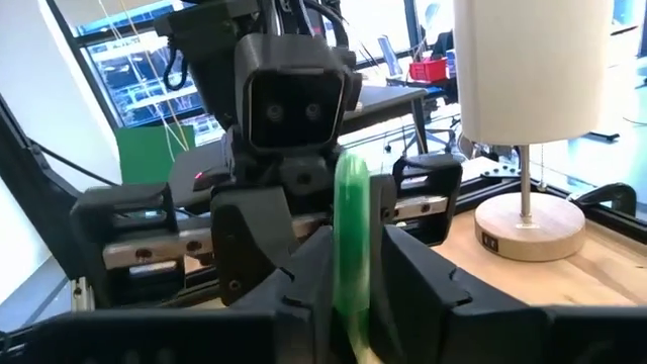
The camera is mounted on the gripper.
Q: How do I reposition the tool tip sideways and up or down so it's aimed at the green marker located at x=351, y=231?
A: left 0.5 cm, then up 1.2 cm
